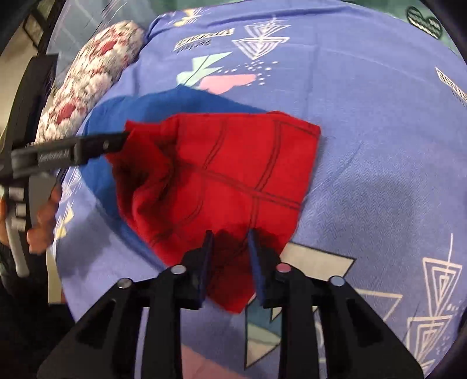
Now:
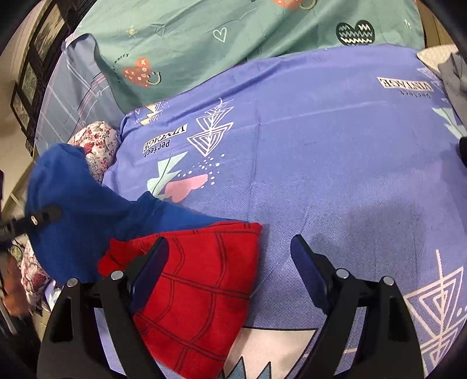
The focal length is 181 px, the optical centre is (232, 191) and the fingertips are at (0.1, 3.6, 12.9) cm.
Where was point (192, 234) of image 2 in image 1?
[243, 117]
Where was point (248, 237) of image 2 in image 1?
[307, 137]
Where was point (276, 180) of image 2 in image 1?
[333, 100]
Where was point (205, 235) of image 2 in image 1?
[259, 120]
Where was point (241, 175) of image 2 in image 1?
[296, 84]
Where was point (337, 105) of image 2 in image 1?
[396, 67]
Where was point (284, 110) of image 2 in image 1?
[344, 46]
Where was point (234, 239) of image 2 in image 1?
[291, 134]
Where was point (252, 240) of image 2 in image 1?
[310, 142]
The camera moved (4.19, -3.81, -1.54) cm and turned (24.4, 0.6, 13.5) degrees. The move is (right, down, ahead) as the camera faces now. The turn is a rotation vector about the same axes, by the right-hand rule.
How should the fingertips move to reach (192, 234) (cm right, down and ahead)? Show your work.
In image 1: (243, 117)
Lens distortion: small
Without the rotation = (243, 117) rotated by (-24.4, -0.6, -13.5) degrees = (233, 197)
Shift in x = 233 - 192 = 41 px
Pixels from centre = 233 - 232 = 1 px
Depth = (focal length · move right - pixels from centre · move ahead) / shift = (181 · 4.19 - 1 · (-1.54)) / 41 = (758.39 - (-1.54)) / 41 = 759.93 / 41 = 18.5 cm
Right of the camera ≈ -4.2 cm
Down from the camera ≈ 4.6 cm
From the fingertips = (right, down, depth) - fingertips = (-4.2, 4.6, 18.5) - (0.1, 3.6, 12.9) = (-4.3, 1.0, 5.6) cm
If I closed now, would that point be between the fingertips? no
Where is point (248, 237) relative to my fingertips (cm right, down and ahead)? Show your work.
In image 1: (307, 137)
Lens distortion: too large to triangulate
Depth by eye ≈ 16.4 cm
Right of the camera = (x - centre x) · depth / focal length = (248 - 232) · 16.4 / 181 = 1.4 cm
Down from the camera = (y - centre y) · depth / focal length = (237 - 191) · 16.4 / 181 = 4.2 cm
From the fingertips = (right, down, depth) - fingertips = (1.4, 4.2, 16.4) - (0.1, 3.6, 12.9) = (1.3, 0.6, 3.5) cm
If I closed now, would that point be between the fingertips? no
